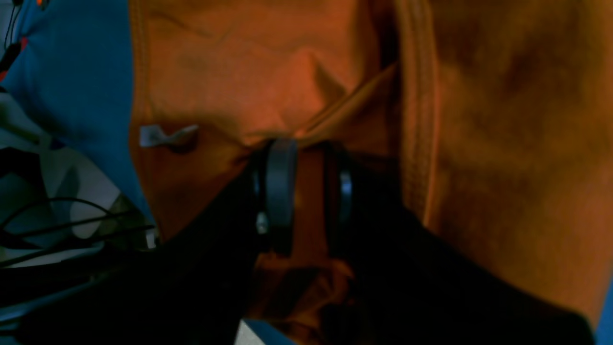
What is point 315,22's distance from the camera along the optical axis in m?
0.110
